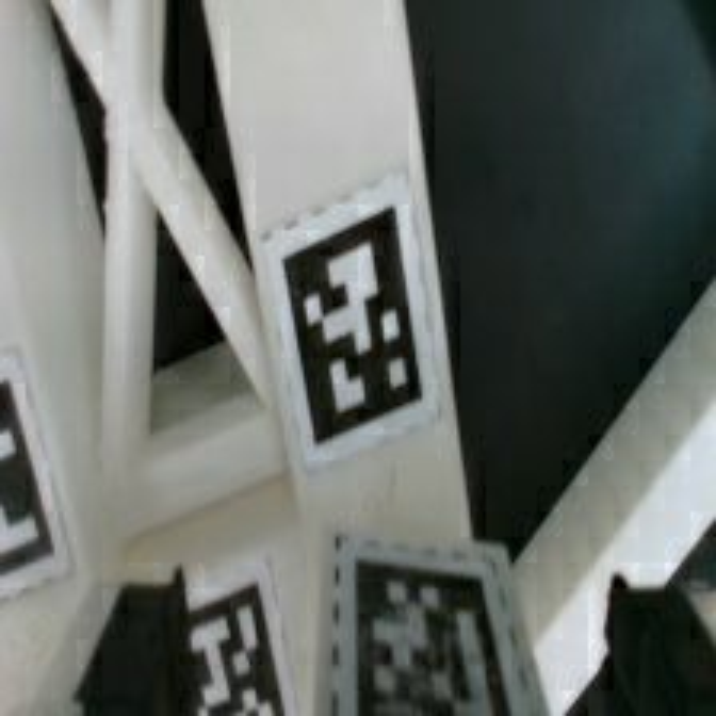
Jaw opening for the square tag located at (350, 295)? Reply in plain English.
I'd estimate 2.5 centimetres.
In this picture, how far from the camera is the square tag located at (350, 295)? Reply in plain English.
It's about 8.7 centimetres away.
